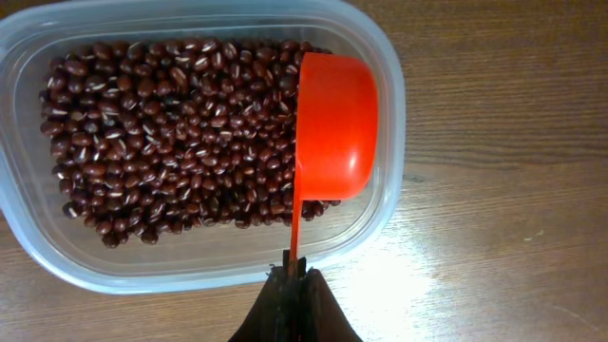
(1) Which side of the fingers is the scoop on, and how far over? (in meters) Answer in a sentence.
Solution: The lateral shift required before the jaws line up with the scoop is 0.011 m to the right.
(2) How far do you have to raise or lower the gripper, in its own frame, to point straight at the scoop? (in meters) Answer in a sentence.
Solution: According to the wrist camera, the scoop sits relative to the claw's center line at 0.042 m up.
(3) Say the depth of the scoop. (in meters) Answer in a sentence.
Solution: The camera sees the scoop at a depth of 0.099 m.
